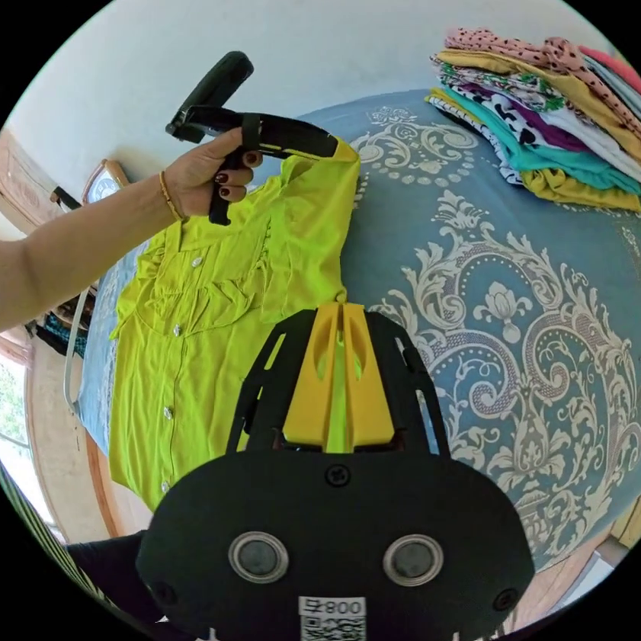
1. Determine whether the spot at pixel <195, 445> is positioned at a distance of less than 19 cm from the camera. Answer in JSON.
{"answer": false}
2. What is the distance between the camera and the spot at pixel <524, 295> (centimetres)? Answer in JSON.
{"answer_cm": 18.8}
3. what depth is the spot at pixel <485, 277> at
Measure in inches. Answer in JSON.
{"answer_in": 8.5}
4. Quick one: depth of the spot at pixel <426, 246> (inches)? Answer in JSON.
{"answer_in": 10.2}
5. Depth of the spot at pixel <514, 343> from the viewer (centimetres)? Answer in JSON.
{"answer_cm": 18.3}
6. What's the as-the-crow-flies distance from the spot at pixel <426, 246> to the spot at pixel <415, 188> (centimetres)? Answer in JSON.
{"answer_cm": 13.0}
